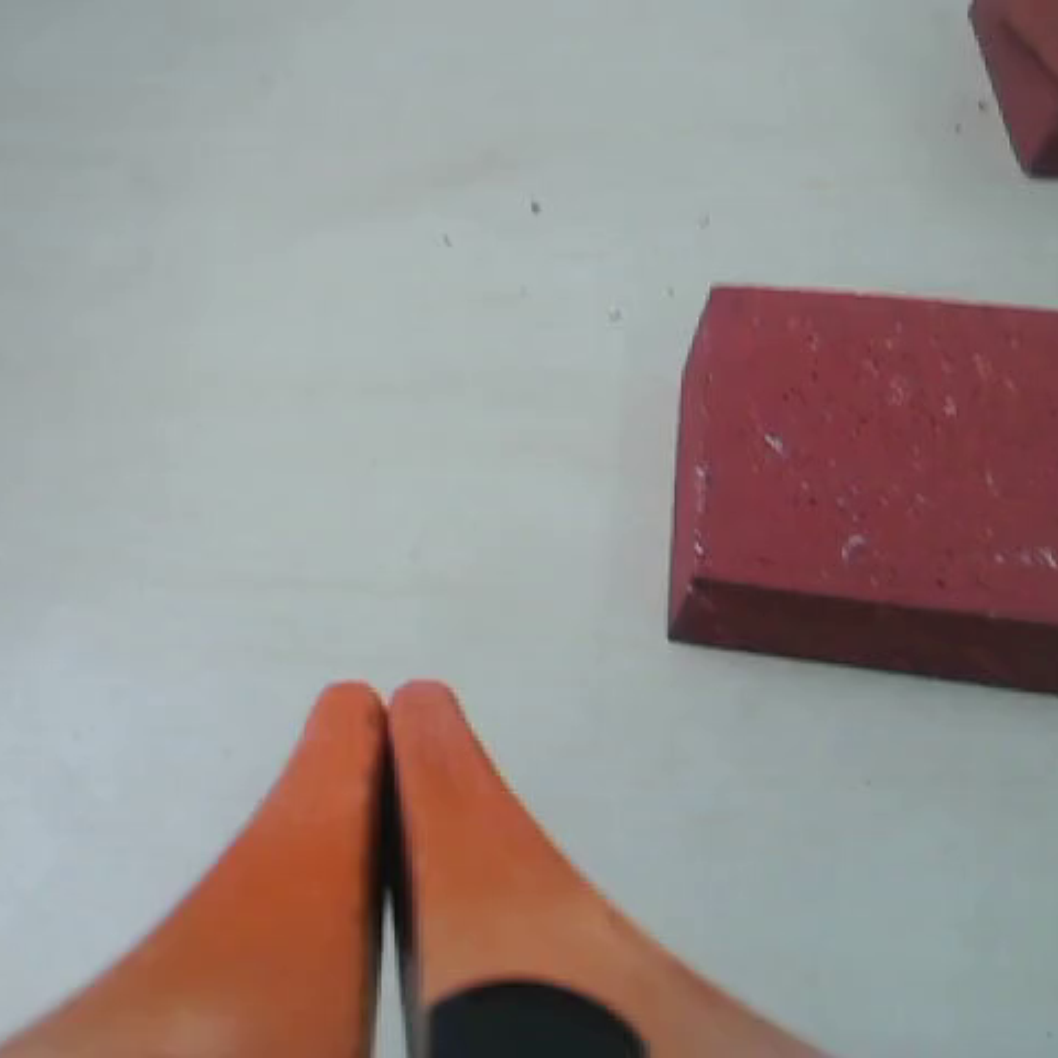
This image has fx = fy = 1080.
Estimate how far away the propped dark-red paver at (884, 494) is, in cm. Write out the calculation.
Physical span ≈ 12.3 cm
Edges: (873, 667), (897, 297)
Span in pixels = √((897 - 873)² + (667 - 297)²) = 371 px
Depth = focal length × physical span / span in pixels = 1080 × 12.3 / 371 = 35.8 cm
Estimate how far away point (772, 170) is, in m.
0.47
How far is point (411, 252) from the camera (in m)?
0.46
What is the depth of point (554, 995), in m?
0.06
